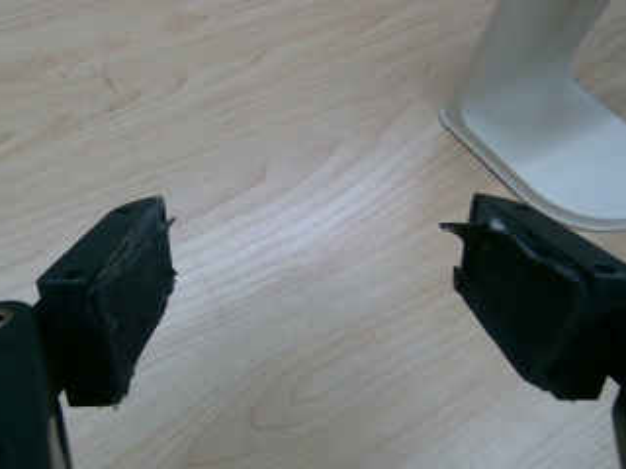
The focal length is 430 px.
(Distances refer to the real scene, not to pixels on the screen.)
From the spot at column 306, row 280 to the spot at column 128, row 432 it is 0.108 meters.
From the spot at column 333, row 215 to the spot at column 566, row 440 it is 0.154 meters.
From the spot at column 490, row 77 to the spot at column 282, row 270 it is 0.175 meters.
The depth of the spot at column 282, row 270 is 0.226 meters.
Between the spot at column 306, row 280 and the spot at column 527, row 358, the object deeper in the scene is the spot at column 306, row 280.
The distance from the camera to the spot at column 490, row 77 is 0.266 meters.
